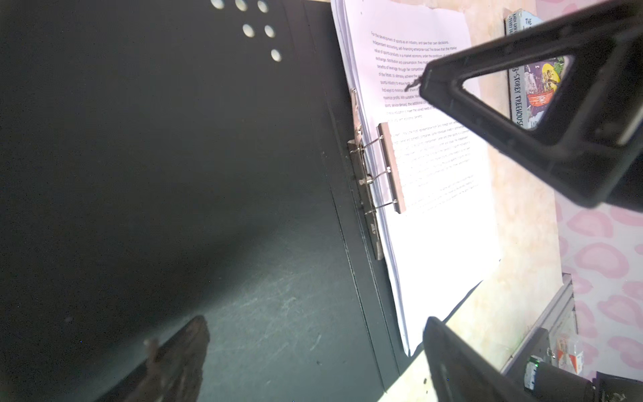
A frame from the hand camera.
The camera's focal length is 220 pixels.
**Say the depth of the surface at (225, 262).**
I'd say 13.3 cm.

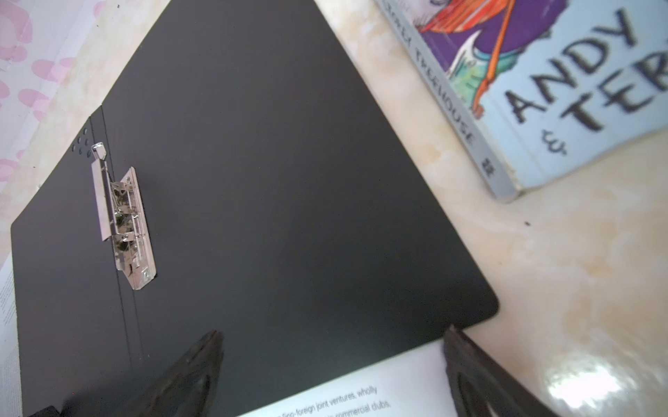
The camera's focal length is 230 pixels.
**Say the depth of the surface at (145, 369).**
I'd say 17.8 cm.

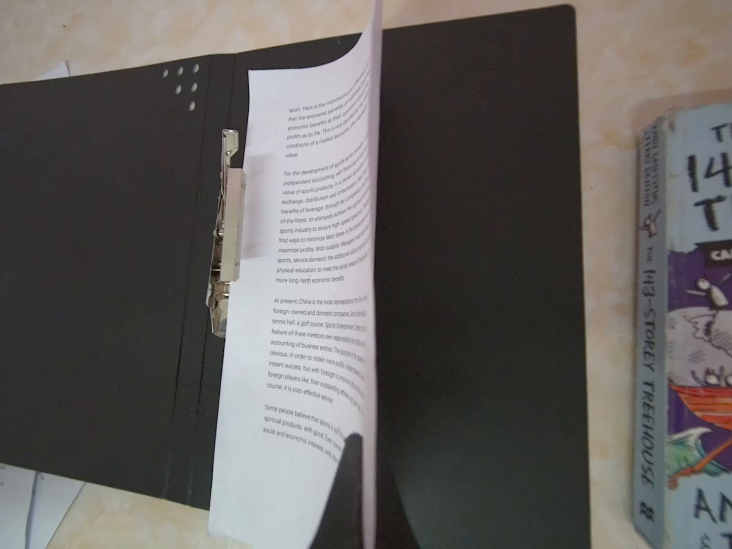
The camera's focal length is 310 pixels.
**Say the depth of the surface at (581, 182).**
I'd say 17.5 cm.

